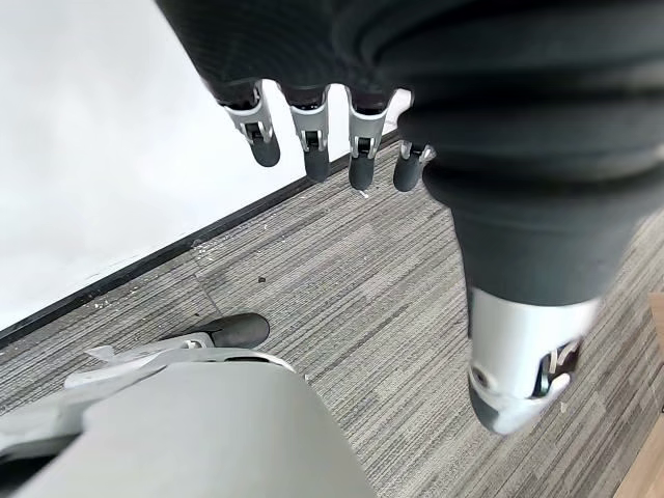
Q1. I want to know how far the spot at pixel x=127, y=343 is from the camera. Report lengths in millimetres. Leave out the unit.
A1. 518

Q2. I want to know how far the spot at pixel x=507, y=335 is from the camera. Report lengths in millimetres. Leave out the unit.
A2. 76

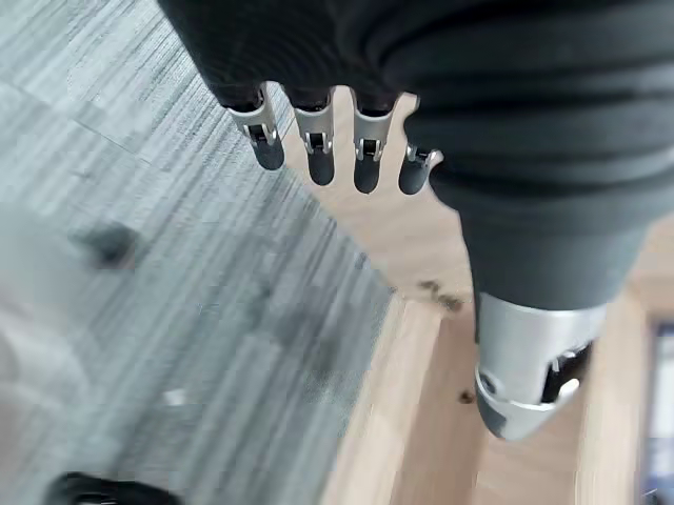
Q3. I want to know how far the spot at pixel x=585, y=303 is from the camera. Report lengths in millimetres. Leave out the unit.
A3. 66

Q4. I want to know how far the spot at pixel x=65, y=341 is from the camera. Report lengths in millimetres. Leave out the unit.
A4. 504

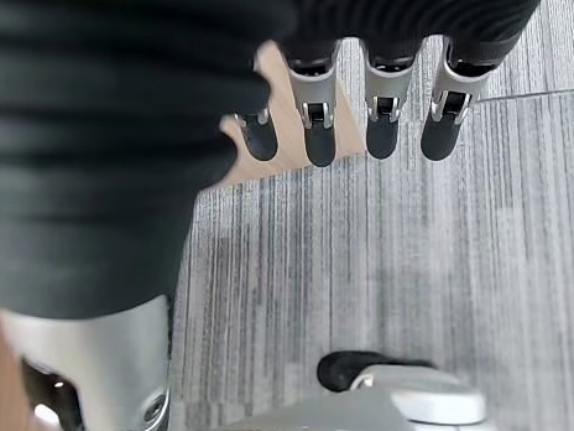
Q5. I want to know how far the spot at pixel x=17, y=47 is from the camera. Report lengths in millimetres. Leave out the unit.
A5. 43

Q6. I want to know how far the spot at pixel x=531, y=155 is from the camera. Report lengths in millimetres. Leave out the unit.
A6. 601

